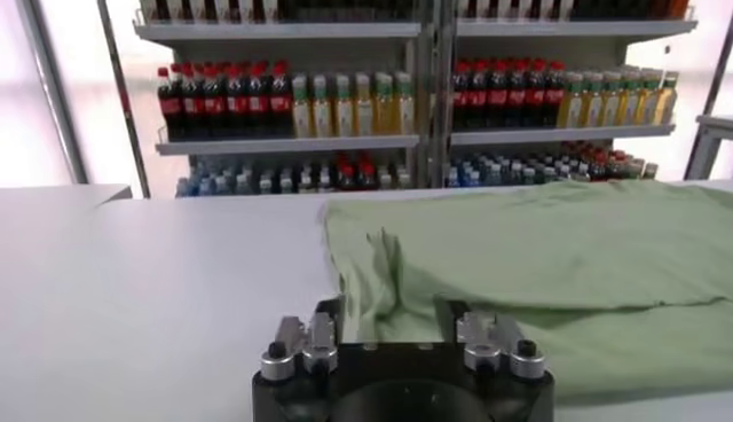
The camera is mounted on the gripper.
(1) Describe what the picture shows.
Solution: A black gripper with metal fittings reaches toward a wrinkled green cloth on a white table, with shelves of bottled drinks in the background.
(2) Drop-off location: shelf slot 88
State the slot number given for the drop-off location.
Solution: Slot 88
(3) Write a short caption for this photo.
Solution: Robot gripper facing green cloth on table
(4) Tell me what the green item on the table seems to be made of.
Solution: Soft woven or knit fabric
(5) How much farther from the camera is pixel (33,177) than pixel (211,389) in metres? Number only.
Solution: 1.470
